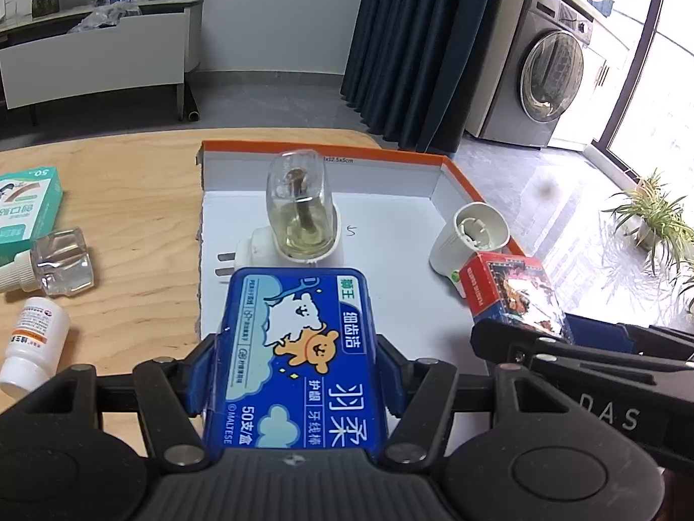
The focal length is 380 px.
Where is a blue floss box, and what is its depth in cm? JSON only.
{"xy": [293, 373], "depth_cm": 11.8}
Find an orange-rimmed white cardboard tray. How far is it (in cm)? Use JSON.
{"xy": [394, 200], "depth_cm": 34.6}
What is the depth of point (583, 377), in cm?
8.7
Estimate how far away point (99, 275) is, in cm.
23.7
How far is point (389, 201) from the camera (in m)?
0.345
